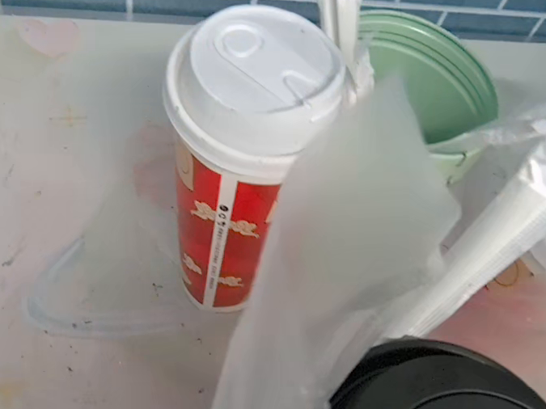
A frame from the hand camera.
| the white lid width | 6.9 cm |
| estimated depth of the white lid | 23.6 cm |
